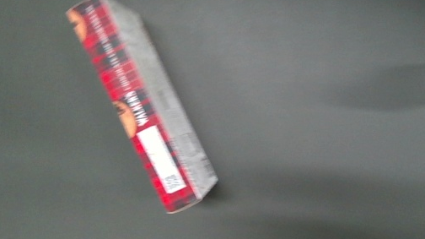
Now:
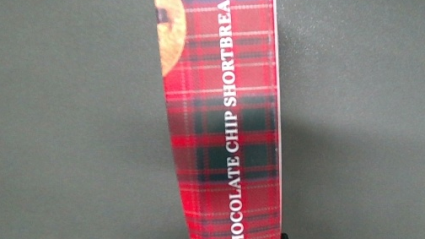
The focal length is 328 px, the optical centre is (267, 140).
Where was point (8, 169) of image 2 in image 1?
[47, 95]
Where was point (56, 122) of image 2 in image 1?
[68, 69]
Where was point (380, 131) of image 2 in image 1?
[219, 59]
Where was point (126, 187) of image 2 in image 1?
[102, 99]
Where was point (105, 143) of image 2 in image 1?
[91, 77]
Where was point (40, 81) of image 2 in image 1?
[60, 50]
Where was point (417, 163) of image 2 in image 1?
[239, 73]
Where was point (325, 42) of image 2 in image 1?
[188, 19]
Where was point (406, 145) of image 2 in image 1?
[232, 65]
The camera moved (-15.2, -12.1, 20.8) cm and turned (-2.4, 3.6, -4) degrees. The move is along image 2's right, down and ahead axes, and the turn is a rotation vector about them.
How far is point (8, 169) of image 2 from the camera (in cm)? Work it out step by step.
Match in image 1: (47, 95)
Lens distortion: small
With the camera's turn undone = (47, 95) rotated by (2.4, -3.6, 4) degrees = (18, 62)
Parallax in y = 62 − 169 = -107 px
Pixels from centre = 62 − 140 = -78 px
Depth = (focal length × move down − pixels from centre × move ahead) ÷ parallax = (328 × (-12.1) − (-78) × 20.8) ÷ (-107) = (-3968.8 − (-1622.4)) ÷ (-107) = -2346.4 ÷ (-107) = 21.9 cm
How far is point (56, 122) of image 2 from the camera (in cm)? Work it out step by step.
Match in image 1: (68, 69)
Lens distortion: small
With the camera's turn undone = (68, 69) rotated by (2.4, -3.6, 4) degrees = (43, 36)
Parallax in y = 36 − 122 = -86 px
Pixels from centre = 36 − 140 = -104 px
Depth = (focal length × move down − pixels from centre × move ahead) ÷ parallax = (328 × (-12.1) − (-104) × 20.8) ÷ (-86) = (-3968.8 − (-2163.2)) ÷ (-86) = -1805.6 ÷ (-86) = 21.0 cm
